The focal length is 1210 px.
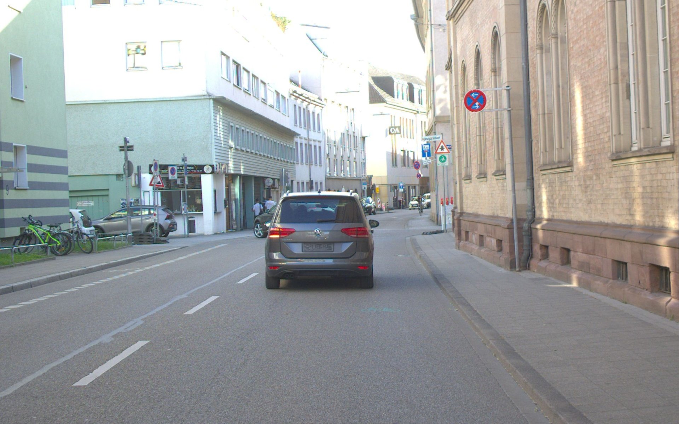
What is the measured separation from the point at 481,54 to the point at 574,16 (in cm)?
861

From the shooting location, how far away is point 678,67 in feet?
44.6

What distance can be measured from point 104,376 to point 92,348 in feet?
6.71

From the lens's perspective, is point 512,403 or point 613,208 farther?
point 613,208

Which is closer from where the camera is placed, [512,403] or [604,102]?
[512,403]

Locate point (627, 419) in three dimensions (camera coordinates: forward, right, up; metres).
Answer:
(7.72, 1.85, -1.34)

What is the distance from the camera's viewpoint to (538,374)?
9.90 m

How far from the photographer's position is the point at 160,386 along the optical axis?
9.66 meters

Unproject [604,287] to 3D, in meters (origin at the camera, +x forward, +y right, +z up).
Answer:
(16.00, 3.53, -1.05)

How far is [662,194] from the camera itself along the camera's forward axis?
13.4 meters

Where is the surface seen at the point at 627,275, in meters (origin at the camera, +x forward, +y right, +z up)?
(15.18, 3.64, -0.85)

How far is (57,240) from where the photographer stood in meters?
35.9

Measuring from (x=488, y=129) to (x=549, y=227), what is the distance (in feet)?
22.2

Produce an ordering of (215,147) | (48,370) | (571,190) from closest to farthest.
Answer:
(48,370), (571,190), (215,147)

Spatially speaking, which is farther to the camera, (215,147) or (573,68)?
(215,147)

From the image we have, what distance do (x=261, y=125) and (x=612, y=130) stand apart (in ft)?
174

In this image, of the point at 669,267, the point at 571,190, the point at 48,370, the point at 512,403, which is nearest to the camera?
the point at 512,403

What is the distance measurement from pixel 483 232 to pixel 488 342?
51.8ft

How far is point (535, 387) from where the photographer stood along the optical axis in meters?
9.31

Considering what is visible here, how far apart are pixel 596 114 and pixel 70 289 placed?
10.7 metres

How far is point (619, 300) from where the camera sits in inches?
582

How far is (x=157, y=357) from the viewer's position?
37.3 feet

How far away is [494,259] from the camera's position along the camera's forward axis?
25068 millimetres
